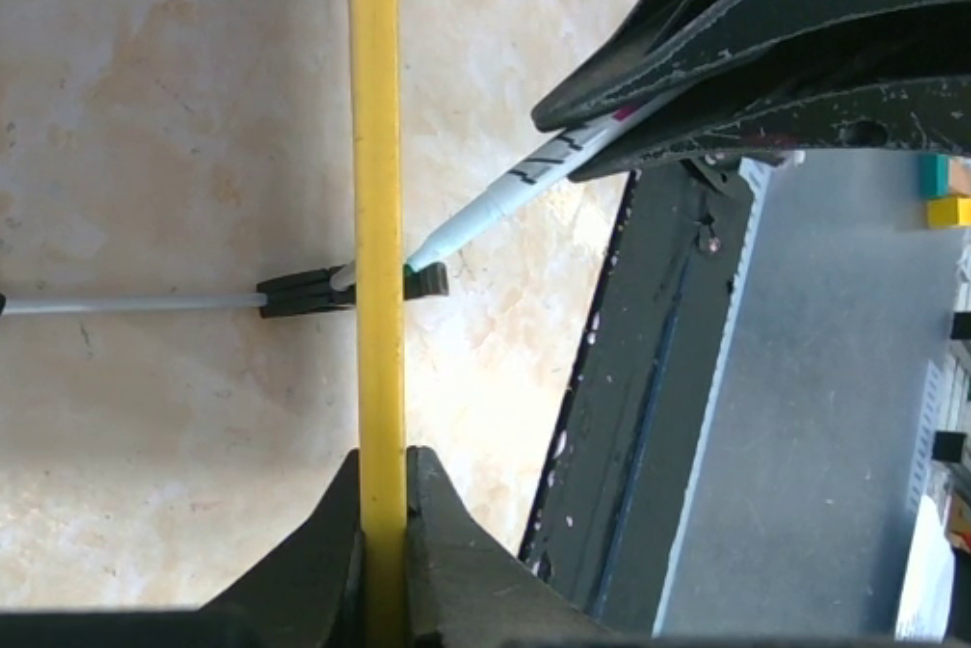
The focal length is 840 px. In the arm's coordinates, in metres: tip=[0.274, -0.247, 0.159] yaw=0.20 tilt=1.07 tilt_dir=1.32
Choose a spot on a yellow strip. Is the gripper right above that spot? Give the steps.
Yellow strip: at (380, 417)
Going straight down, the gripper lands at: (103, 435)
Offset right in the picture ~ -0.027 m (measured in the arm's xy plane; from this camera angle, the point appears right of the landing spot)
Offset up in the picture ~ 0.011 m
Picture right, in the arm's axes = (cos(yaw), sin(yaw)) = (cos(0.20), sin(0.20)) = (0.980, 0.199)
Picture up, in the arm's axes = (-sin(yaw), cos(yaw)) = (-0.199, 0.980)
Move = offset right * picture right + offset up * picture up = -0.027 * (0.980, 0.199) + 0.011 * (-0.199, 0.980) = (-0.029, 0.005) m
Goal = tip + move = (0.274, -0.247) + (-0.029, 0.005) = (0.245, -0.242) m
Distance to move = sqrt((-0.029)**2 + 0.005**2) = 0.029 m
Lined up (within 0.02 m)? 0.029 >= 0.02, so no
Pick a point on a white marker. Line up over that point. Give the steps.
White marker: at (573, 147)
Going straight down, the gripper lands at: (103, 435)
Offset right in the picture ~ 0.077 m
Offset up in the picture ~ 0.078 m
Picture right, in the arm's axes = (cos(yaw), sin(yaw)) = (cos(0.20), sin(0.20)) = (0.980, 0.199)
Picture up, in the arm's axes = (-sin(yaw), cos(yaw)) = (-0.199, 0.980)
Move = offset right * picture right + offset up * picture up = 0.077 * (0.980, 0.199) + 0.078 * (-0.199, 0.980) = (0.060, 0.092) m
Goal = tip + move = (0.274, -0.247) + (0.060, 0.092) = (0.334, -0.155) m
Distance to move = sqrt(0.060**2 + 0.092**2) = 0.110 m
Lined up already (within 0.02 m)? 0.110 >= 0.02, so no
